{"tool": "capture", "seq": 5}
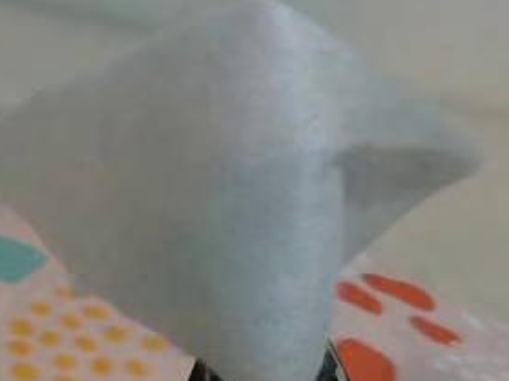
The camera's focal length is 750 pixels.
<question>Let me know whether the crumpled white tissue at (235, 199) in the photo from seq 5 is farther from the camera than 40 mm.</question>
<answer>yes</answer>
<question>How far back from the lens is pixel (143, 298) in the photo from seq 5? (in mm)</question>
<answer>83 mm</answer>
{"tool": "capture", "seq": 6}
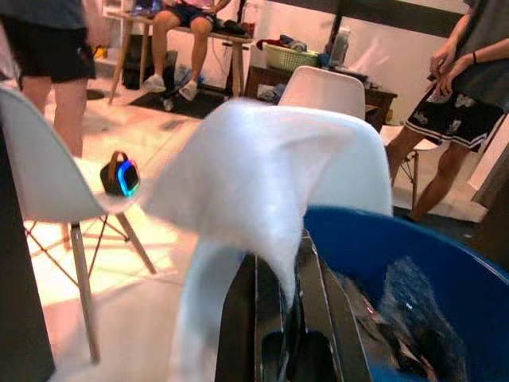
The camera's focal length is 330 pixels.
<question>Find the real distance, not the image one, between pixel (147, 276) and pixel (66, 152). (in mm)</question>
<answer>688 mm</answer>
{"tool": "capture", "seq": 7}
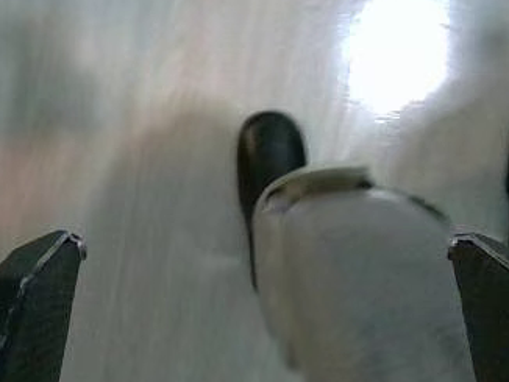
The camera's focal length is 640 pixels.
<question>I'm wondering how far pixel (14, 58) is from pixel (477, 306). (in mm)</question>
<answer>579 mm</answer>
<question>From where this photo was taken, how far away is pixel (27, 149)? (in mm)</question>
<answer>616 mm</answer>
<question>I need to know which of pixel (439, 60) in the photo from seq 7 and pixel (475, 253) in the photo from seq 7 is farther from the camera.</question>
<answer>pixel (439, 60) in the photo from seq 7</answer>
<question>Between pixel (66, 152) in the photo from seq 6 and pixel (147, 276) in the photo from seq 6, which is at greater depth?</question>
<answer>pixel (147, 276) in the photo from seq 6</answer>
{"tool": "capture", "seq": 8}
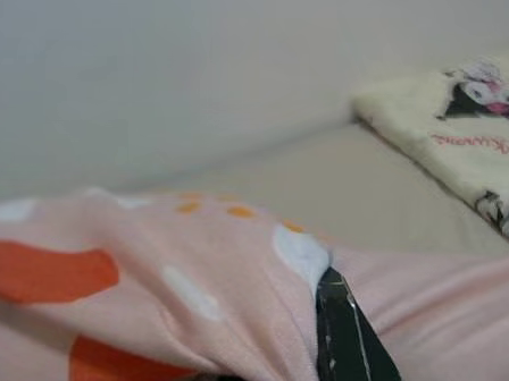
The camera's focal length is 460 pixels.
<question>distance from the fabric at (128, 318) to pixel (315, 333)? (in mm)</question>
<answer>31 mm</answer>
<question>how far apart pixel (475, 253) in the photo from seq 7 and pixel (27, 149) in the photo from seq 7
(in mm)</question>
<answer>575 mm</answer>
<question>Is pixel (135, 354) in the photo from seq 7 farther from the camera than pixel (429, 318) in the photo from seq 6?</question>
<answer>yes</answer>
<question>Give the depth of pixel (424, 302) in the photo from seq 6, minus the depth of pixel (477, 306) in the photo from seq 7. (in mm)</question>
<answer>316 mm</answer>
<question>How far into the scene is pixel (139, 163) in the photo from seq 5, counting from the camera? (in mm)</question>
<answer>86 mm</answer>
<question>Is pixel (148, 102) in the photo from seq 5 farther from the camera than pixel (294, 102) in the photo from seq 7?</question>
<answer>no</answer>
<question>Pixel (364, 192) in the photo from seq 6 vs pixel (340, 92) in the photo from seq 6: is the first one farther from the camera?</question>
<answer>no</answer>
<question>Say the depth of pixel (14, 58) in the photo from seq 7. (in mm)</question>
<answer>597 mm</answer>
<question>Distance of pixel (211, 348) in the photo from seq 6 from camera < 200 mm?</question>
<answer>no</answer>
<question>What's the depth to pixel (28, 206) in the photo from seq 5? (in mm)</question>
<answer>95 mm</answer>
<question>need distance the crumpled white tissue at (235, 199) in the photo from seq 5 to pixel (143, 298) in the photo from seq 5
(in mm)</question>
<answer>16 mm</answer>
